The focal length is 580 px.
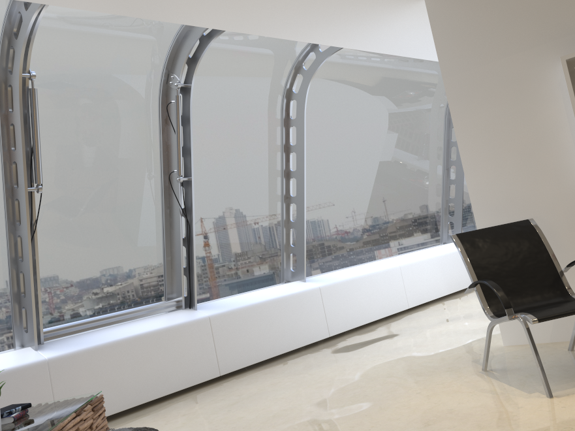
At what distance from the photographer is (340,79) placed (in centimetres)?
709

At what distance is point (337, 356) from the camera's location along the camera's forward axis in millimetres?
5599

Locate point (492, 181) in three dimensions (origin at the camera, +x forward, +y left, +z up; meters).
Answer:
(4.60, -1.62, 0.27)

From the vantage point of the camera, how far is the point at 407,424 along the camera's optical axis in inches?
126

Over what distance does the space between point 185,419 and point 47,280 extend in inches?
68.6

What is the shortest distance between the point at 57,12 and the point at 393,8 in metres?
2.71

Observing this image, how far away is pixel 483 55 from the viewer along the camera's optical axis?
4.58 metres

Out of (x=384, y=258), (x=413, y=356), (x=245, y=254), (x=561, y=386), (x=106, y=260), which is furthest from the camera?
(x=384, y=258)

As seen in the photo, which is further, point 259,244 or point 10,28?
point 259,244

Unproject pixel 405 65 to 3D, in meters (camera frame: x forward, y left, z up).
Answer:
(7.64, -1.56, 1.98)

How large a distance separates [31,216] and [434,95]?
6095mm

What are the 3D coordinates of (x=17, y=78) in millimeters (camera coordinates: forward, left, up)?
(4331, 2033, 1034)

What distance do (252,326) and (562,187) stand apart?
314 cm

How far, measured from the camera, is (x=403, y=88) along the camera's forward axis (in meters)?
8.03

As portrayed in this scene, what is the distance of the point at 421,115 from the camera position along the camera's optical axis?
28.1ft

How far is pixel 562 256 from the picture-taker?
4.34 metres

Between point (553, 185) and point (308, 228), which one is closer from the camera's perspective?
point (553, 185)

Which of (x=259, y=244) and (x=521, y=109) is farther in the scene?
(x=259, y=244)

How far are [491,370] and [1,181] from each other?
3.97 m

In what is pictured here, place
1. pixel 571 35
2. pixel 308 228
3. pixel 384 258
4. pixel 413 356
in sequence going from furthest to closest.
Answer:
pixel 384 258
pixel 308 228
pixel 413 356
pixel 571 35

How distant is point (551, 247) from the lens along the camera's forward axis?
4.38m

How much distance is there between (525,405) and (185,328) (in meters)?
3.13

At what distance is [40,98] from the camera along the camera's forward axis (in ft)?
15.6
